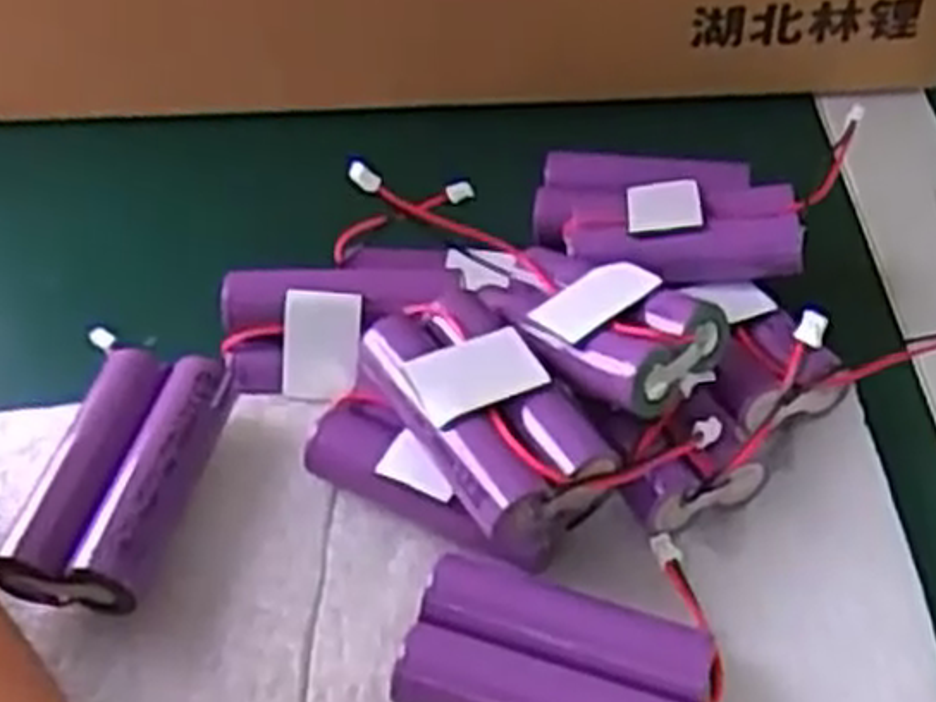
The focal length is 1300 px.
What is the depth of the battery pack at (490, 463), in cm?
31.4
